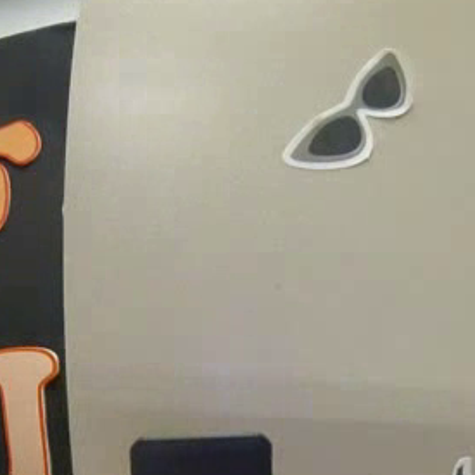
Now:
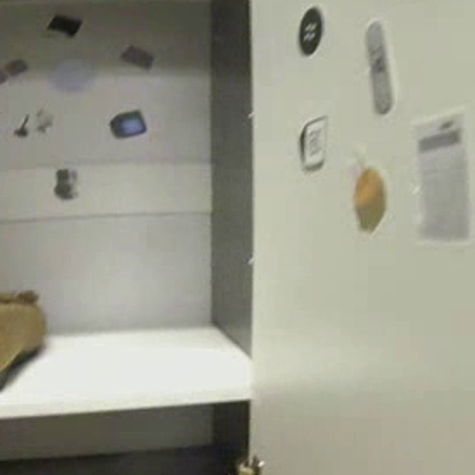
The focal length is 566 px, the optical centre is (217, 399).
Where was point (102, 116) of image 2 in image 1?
hidden
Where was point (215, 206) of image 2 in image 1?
hidden
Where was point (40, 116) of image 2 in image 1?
hidden
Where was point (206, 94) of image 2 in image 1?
hidden
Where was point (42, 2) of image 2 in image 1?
hidden
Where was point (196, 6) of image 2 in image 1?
hidden
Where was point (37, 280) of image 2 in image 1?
out of view
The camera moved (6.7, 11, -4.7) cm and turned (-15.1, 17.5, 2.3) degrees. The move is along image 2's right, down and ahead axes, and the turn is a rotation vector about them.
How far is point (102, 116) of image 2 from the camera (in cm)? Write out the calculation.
Same point in image 1: hidden, so can't triangulate
Estimated depth ≈ 60.0 cm
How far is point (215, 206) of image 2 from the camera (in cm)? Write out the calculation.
Same point in image 1: hidden, so can't triangulate
Estimated depth ≈ 64.1 cm
